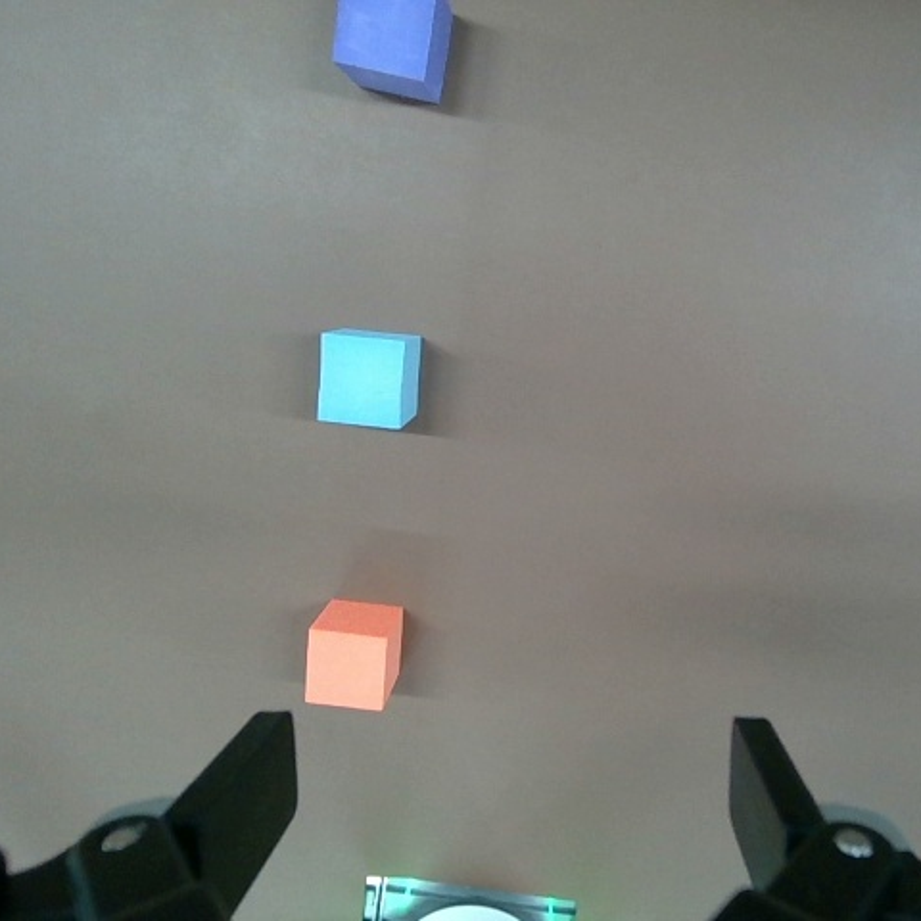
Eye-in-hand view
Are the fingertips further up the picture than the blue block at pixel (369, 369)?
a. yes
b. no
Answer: b.
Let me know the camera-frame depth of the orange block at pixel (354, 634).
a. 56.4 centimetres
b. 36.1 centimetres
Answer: a.
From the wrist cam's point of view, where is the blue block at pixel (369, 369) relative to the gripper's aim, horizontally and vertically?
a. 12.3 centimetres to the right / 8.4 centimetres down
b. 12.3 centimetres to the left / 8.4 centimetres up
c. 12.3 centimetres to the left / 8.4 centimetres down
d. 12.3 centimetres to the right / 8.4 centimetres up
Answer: b.
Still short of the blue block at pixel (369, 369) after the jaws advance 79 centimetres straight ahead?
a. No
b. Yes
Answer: a.
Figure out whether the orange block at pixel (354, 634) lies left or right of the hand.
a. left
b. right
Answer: a.
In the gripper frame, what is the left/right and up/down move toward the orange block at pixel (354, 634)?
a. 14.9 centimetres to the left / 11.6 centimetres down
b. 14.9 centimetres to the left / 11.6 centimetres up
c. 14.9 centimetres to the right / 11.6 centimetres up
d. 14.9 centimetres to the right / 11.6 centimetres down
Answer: a.
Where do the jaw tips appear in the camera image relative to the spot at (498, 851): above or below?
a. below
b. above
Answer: b.
